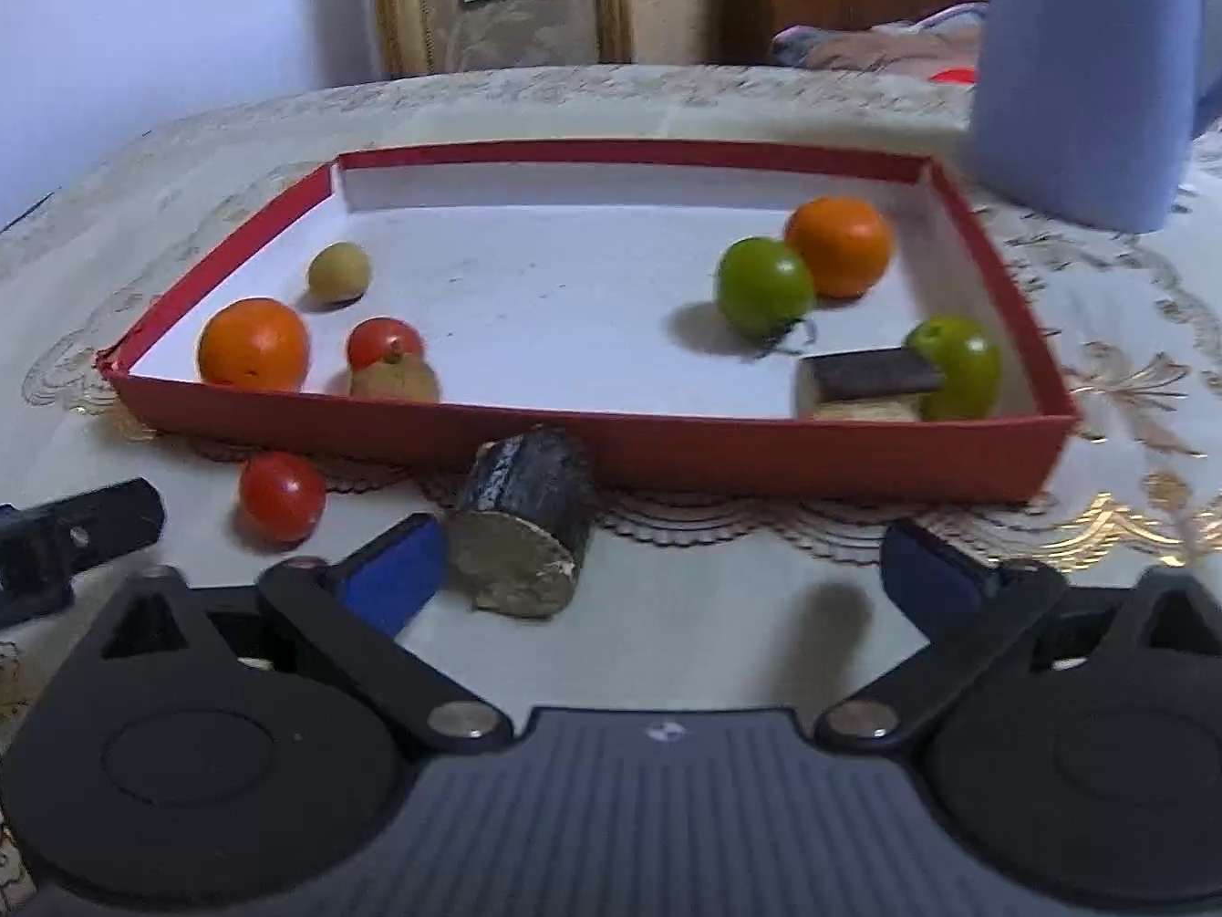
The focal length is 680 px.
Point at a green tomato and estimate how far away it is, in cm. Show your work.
Pixel: (763, 287)
Opposite edges: (724, 251), (795, 326)
Size in the image = sqrt((795 - 724)**2 + (326 - 251)**2) = 103 px
True size ~ 3.5 cm
Depth = focal length * true size / size in the image = 680 * 3.5 / 103 = 23.1 cm
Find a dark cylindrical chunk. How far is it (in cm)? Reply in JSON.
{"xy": [523, 532], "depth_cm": 14.4}
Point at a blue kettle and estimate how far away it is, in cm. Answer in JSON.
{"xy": [1112, 36], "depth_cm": 27.8}
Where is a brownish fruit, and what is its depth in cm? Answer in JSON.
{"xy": [395, 379], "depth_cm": 19.3}
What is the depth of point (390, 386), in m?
0.190
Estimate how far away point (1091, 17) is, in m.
0.280
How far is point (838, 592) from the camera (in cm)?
15.9
